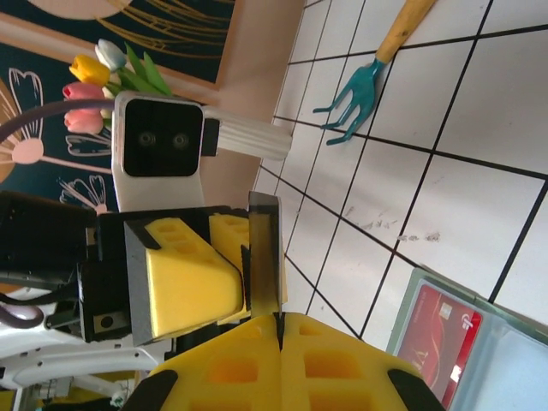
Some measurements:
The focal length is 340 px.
**Question:** Rotate the picture so its right edge becomes the top. Is the teal hand rake near x=355, y=99 now above or below the red card near x=440, y=329?
(a) below
(b) above
**Answer:** a

**Question:** If the red card near x=440, y=329 were exchanged with the teal hand rake near x=355, y=99, would the red card near x=440, y=329 have to travel leftward in the camera's view?
(a) yes
(b) no
**Answer:** a

**Question:** If you pan a magnifier downward starting at the photo's top edge, which of the teal hand rake near x=355, y=99 or the red card near x=440, y=329 does it pass over first?
(a) the teal hand rake
(b) the red card
**Answer:** a

